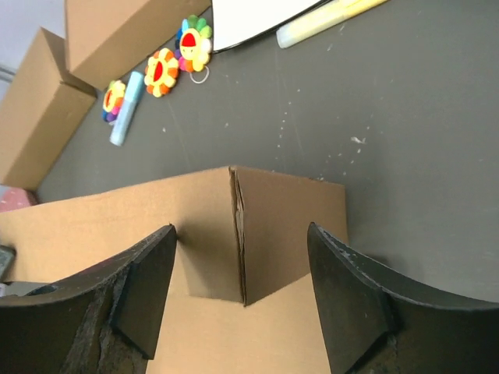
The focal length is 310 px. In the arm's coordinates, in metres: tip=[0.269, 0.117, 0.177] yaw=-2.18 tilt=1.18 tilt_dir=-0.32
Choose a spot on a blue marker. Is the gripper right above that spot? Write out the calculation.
Blue marker: pixel (134, 91)
Going straight down, the gripper lands at: (241, 231)
Error right in the picture ≈ -0.296 m
Error up in the picture ≈ 0.234 m
Picture right, in the arm's axes = (cos(yaw), sin(yaw)) = (cos(-2.18), sin(-2.18)) = (-0.572, -0.820)
Picture up, in the arm's axes = (-sin(yaw), cos(yaw)) = (0.820, -0.572)
Move = error right · picture right + error up · picture up = -0.296 · (-0.572, -0.820) + 0.234 · (0.820, -0.572) = (0.361, 0.109) m
Goal = tip + move = (0.269, 0.117) + (0.361, 0.109) = (0.630, 0.226) m
Length of the move = √(0.361² + 0.109²) = 0.377 m
Lined up (within 0.02 m)? 0.377 ≥ 0.02, so no
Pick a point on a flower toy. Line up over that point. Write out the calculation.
Flower toy: pixel (161, 69)
Going straight down, the gripper lands at: (241, 231)
Error right in the picture ≈ -0.231 m
Error up in the picture ≈ 0.245 m
Picture right, in the arm's axes = (cos(yaw), sin(yaw)) = (cos(-2.18), sin(-2.18)) = (-0.572, -0.820)
Picture up, in the arm's axes = (-sin(yaw), cos(yaw)) = (0.820, -0.572)
Move = error right · picture right + error up · picture up = -0.231 · (-0.572, -0.820) + 0.245 · (0.820, -0.572) = (0.333, 0.049) m
Goal = tip + move = (0.269, 0.117) + (0.333, 0.049) = (0.602, 0.166) m
Length of the move = √(0.333² + 0.049²) = 0.337 m
Lined up before moving (within 0.02 m)? 0.337 ≥ 0.02, so no
